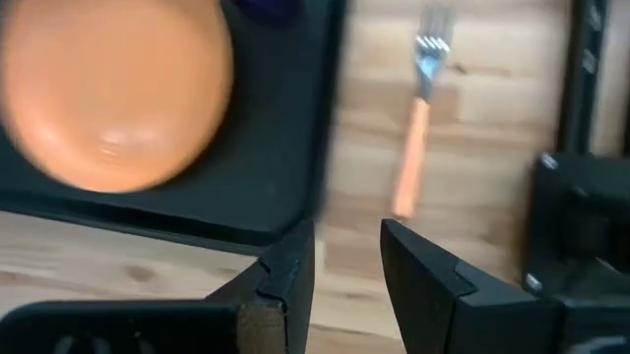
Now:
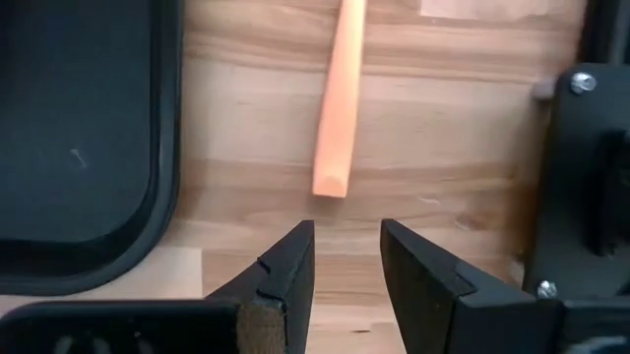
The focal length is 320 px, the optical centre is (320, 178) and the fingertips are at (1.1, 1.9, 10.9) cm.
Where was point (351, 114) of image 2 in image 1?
[415, 170]
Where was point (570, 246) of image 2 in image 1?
[547, 258]
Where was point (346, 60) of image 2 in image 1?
[413, 142]
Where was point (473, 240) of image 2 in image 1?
[488, 251]
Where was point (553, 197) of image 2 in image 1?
[537, 227]
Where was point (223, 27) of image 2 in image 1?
[346, 123]
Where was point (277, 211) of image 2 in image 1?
[371, 223]
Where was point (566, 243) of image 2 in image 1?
[544, 255]
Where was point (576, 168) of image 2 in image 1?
[547, 210]
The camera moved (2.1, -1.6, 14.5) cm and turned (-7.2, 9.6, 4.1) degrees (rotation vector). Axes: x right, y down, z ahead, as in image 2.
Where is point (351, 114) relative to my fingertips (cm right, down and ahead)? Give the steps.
Match in image 1: (415, 170)
Lens distortion: small, but the parallax is too slight for a reliable depth
Depth by eye ≈ 16.8 cm
Right of the camera = (x - centre x) · depth / focal length = (351 - 320) · 16.8 / 320 = 1.6 cm
Down from the camera = (y - centre y) · depth / focal length = (114 - 178) · 16.8 / 320 = -3.4 cm
From the fingertips = (right, down, depth) - fingertips = (1.6, -3.4, 16.8) - (1.1, 1.9, 10.9) = (0.5, -5.3, 5.9) cm
If I closed now, would that point be between the fingertips? no
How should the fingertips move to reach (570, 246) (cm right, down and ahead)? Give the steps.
Match in image 1: (547, 258)
Lens distortion: small
Corrected for the turn = (547, 258) rotated by (7.2, -9.6, -4.1) degrees = (474, 198)
Parallax in x = 474 - 570 = -96 px
Pixels from centre = 474 - 320 = 154 px
Depth = (focal length · move right - pixels from centre · move ahead) / parallax = (320 · 2.1 - 154 · 14.5) / (-96) = (672 - 2233) / (-96) = -1561 / (-96) = 16.3 cm
Right of the camera ≈ 12.9 cm
Down from the camera ≈ 3.5 cm
From the fingertips = (right, down, depth) - fingertips = (12.9, 3.5, 16.3) - (1.1, 1.9, 10.9) = (11.8, 1.6, 5.4) cm
If I closed now, would that point be between the fingertips? no
